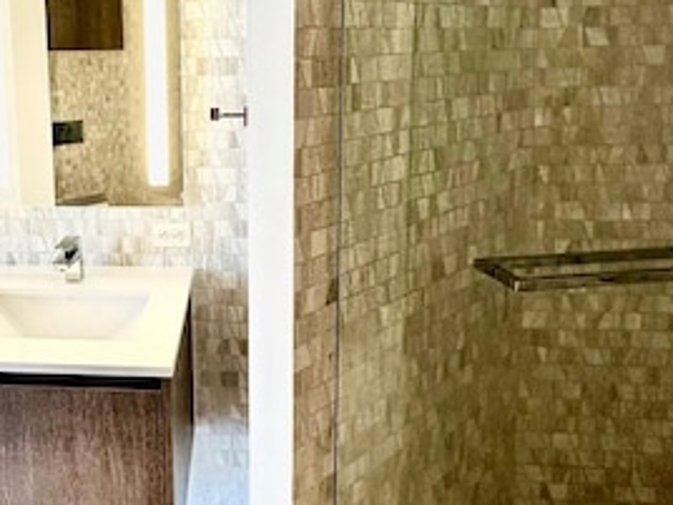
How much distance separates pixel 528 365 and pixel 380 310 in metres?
0.59

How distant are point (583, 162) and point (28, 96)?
1.49 metres

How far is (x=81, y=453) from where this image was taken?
5.34 feet

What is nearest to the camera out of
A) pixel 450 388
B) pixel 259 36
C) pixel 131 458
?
pixel 259 36

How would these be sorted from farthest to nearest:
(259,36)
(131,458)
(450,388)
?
(450,388), (131,458), (259,36)

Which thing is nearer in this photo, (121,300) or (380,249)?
(380,249)

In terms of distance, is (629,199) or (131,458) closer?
(131,458)

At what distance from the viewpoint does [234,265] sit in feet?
7.13

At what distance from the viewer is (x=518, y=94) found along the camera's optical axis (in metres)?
1.91

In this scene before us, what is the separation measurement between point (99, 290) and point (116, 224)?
0.21 metres

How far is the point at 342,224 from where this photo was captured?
1.53 meters

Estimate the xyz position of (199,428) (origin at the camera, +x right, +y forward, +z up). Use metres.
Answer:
(-0.43, 2.30, -0.53)

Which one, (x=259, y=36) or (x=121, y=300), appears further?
(x=121, y=300)

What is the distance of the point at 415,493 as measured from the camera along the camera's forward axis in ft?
6.26

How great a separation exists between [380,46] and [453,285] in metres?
0.63

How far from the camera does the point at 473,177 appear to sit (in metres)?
1.86

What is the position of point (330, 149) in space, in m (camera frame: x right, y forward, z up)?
(-0.02, 1.45, 0.20)

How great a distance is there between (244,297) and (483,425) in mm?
695

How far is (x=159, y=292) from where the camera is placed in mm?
1981

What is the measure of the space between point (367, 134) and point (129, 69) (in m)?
0.81

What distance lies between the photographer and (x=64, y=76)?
193 centimetres

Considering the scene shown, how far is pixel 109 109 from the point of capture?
1.98 meters

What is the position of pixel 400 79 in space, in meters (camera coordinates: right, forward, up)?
(0.13, 1.58, 0.37)
